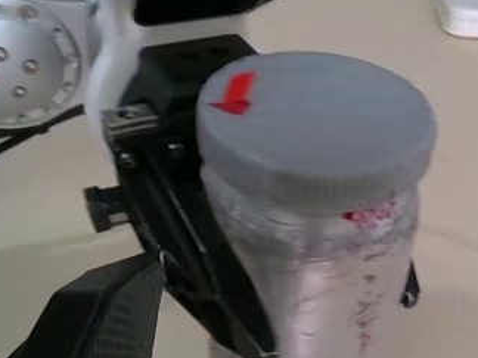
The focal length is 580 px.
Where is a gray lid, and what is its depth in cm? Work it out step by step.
Pixel: (334, 133)
Opposite edges: (198, 131), (435, 131)
Apparent size = 435 − 198 = 237 px
Actual size ≈ 4.6 cm
Distance = focal length × actual size ÷ apparent size = 580 × 4.6 ÷ 237 = 11.3 cm
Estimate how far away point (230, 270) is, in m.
0.124
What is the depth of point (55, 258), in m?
0.324
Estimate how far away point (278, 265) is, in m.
0.114
